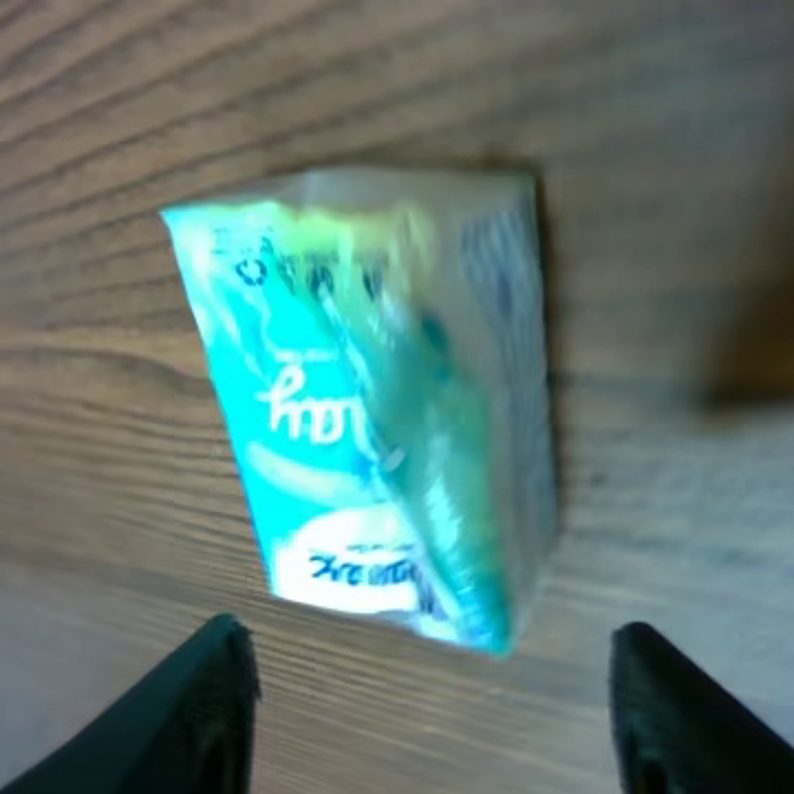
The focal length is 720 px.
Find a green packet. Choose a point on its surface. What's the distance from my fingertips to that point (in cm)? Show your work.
Where the fingertips would meet: at (448, 656), depth ≈ 9.5 cm
Green packet: at (360, 267), depth ≈ 8.7 cm
Forward = object depth - fingertip depth = 8.7 - 9.5 = -0.8 cm
Right of the fingertips ≈ -1.1 cm
Down from the fingertips ≈ -5.0 cm
Total distance = √(forward² + right² + down²) = √((-0.8)² + (-1.1)² + (-5.0)²) = 5.2 cm
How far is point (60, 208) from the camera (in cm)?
15.1
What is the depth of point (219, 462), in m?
0.17
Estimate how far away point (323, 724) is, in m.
0.19
